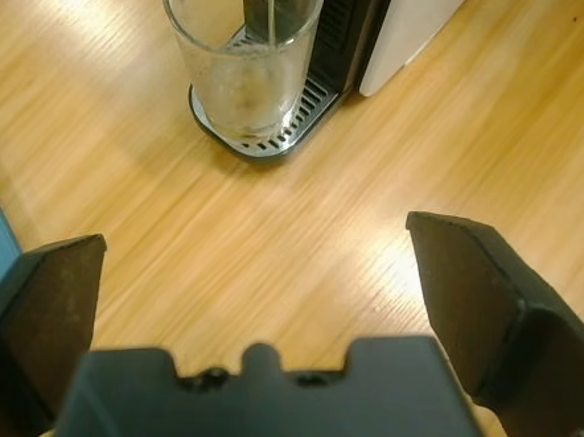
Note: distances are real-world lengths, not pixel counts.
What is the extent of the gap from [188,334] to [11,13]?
0.943 feet

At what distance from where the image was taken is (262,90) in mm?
207

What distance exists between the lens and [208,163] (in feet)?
0.909

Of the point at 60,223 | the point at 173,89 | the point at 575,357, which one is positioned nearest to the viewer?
the point at 575,357

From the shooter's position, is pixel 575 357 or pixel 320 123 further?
pixel 320 123

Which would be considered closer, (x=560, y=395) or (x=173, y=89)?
(x=560, y=395)

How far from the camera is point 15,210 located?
0.845ft

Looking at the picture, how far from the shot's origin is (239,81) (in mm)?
197

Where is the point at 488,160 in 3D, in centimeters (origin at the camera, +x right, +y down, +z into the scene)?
(13.5, -3.9, 29.0)

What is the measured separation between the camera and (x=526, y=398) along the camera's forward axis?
3.08 inches

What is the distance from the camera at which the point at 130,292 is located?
0.806 ft

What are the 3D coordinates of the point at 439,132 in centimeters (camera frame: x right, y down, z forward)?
(10.3, -5.9, 29.4)

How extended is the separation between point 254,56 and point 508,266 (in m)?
0.140

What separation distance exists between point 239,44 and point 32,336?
24.2 cm

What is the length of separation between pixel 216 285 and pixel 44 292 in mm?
172

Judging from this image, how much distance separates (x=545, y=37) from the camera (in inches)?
12.75

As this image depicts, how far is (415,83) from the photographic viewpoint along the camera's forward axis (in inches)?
12.01

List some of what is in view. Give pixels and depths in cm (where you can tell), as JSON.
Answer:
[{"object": "glass", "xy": [245, 34]}, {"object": "drip tray", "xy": [262, 140], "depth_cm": 25.4}]
